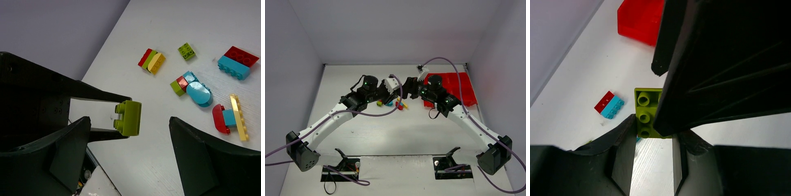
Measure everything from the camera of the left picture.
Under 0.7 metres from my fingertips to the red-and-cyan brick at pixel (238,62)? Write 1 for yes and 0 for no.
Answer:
1
